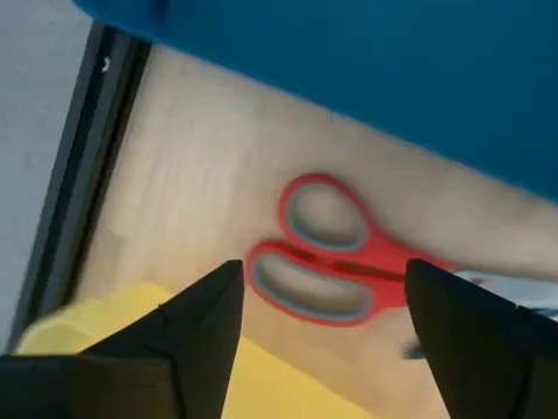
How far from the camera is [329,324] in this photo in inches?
7.72

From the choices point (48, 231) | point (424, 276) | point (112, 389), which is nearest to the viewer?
point (112, 389)

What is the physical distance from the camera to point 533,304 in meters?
0.185

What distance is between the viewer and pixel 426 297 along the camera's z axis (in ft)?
0.299

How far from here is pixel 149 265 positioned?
206 mm

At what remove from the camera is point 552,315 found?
183 mm

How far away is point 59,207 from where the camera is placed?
19.0cm

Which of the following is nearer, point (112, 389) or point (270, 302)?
point (112, 389)

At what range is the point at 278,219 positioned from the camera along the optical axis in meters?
0.193

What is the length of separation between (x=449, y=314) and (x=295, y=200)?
0.116 m

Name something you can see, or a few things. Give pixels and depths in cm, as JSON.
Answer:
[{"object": "red scissors", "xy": [331, 251], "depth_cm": 18.8}]

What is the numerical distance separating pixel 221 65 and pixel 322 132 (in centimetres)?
5.6

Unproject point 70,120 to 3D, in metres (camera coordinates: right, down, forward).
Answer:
(-0.097, -0.042, 0.178)

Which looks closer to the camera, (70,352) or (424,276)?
(424,276)

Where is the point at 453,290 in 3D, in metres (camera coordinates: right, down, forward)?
(0.039, 0.018, 0.082)

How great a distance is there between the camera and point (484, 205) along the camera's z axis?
0.590ft

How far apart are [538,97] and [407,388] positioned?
16.0cm

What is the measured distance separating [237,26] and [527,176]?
0.154 m
